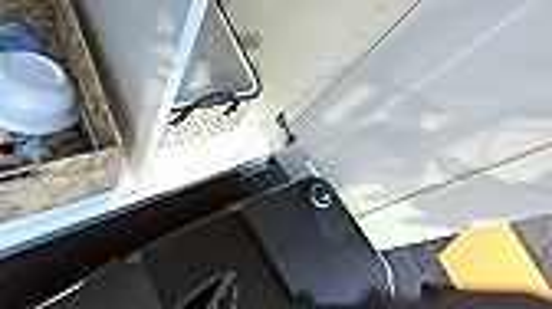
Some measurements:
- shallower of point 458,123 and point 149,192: point 458,123
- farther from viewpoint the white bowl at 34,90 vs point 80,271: point 80,271
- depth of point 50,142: 591 mm
